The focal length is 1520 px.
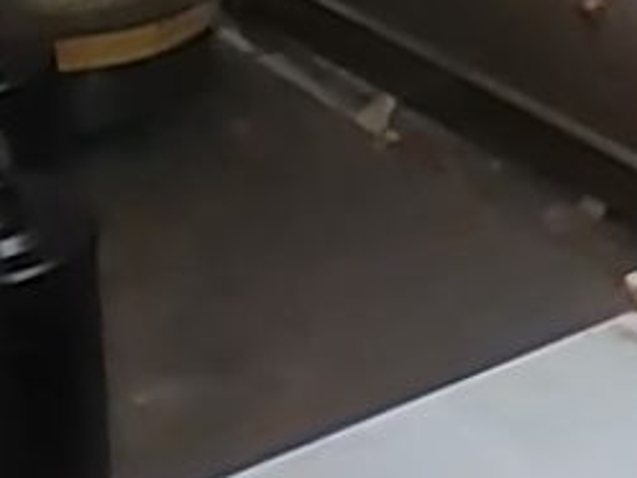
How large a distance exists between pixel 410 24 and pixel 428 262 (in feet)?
0.54

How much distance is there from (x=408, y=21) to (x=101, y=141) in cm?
20.7

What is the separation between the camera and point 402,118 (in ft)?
3.45

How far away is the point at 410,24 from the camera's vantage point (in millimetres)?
959

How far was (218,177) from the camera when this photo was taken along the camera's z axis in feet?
3.07

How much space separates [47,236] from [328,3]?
478 mm

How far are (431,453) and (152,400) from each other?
0.29 m

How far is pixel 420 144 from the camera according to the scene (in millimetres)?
995

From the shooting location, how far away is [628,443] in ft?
1.62

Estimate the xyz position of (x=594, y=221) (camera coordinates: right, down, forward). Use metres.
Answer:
(0.166, -0.011, 0.906)

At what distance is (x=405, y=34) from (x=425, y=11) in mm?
29

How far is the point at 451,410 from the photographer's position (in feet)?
1.69

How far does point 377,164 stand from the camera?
0.96 metres

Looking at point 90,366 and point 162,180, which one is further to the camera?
point 162,180

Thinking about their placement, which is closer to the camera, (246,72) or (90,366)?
(90,366)

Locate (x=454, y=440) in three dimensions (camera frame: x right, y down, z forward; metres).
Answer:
(0.044, 0.066, 0.496)

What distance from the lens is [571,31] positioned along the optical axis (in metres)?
0.91

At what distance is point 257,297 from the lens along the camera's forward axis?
85.1 centimetres

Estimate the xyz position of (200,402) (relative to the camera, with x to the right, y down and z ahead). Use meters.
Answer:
(-0.058, 0.081, 0.758)

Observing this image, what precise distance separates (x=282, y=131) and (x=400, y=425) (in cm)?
48.5
